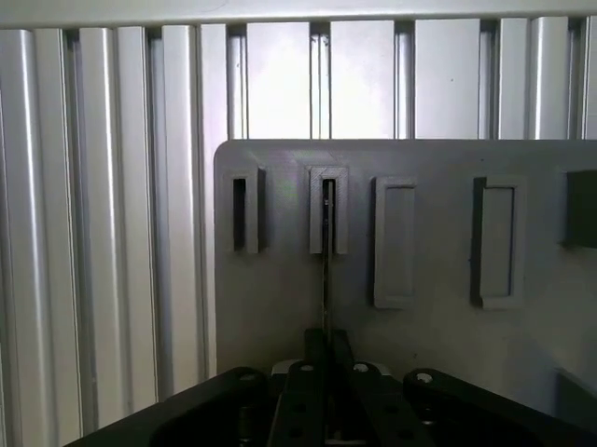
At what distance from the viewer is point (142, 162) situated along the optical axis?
0.177m

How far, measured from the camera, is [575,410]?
160mm

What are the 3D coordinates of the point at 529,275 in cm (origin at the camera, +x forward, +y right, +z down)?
(16.9, 10.8, 2.2)

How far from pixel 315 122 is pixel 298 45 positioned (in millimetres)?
37

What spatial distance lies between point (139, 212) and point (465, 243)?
0.156 metres

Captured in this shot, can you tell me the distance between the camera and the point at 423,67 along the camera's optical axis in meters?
0.172

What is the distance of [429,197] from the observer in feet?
0.552

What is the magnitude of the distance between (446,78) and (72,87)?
18.1 centimetres

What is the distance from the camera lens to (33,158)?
179 millimetres

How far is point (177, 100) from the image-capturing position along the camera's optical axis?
17.5 cm

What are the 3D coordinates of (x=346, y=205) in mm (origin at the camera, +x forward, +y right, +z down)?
(149, 20, -9)

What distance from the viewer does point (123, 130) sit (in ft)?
0.581

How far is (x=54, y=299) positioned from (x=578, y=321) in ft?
0.833

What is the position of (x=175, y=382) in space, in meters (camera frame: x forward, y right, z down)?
(0.183, -0.061, 0.077)

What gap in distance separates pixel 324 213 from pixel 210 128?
70 millimetres

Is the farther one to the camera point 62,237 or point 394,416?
point 62,237

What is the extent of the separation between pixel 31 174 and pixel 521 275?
0.237 meters

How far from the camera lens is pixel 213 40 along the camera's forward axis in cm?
17.3

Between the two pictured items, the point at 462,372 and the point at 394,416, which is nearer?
the point at 394,416

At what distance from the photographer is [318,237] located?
0.153 m

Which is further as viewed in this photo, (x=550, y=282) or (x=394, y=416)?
(x=550, y=282)
